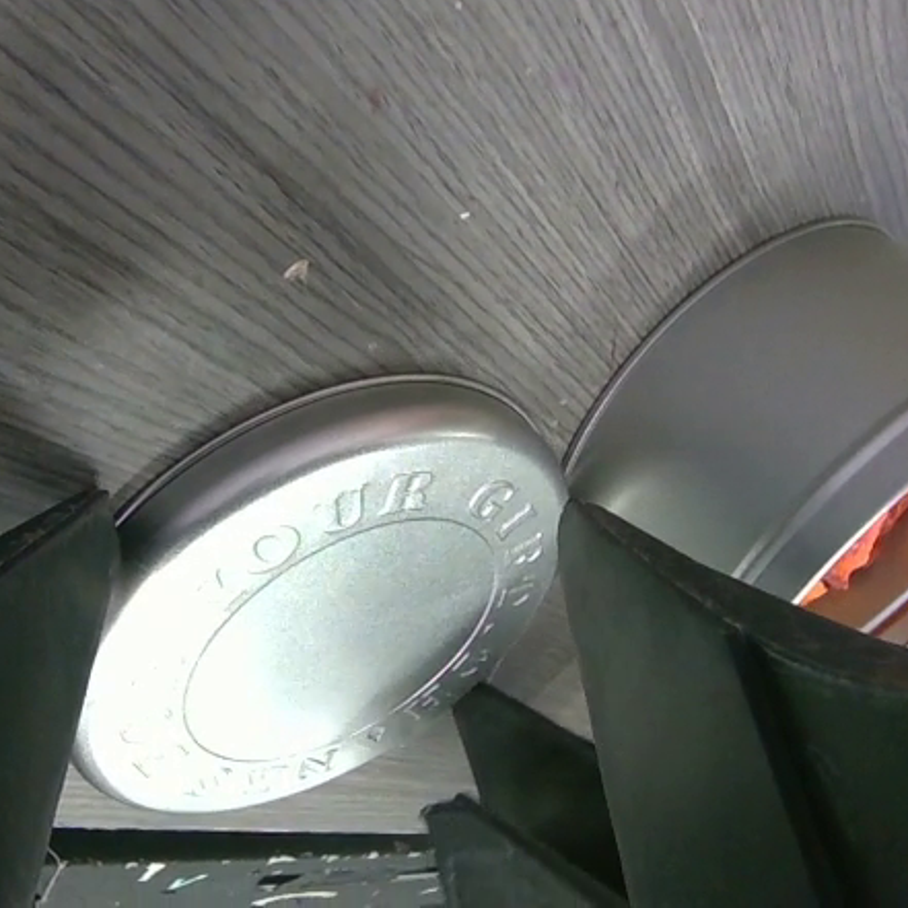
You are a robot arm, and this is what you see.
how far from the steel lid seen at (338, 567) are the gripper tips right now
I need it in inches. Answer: 1.0 inches.
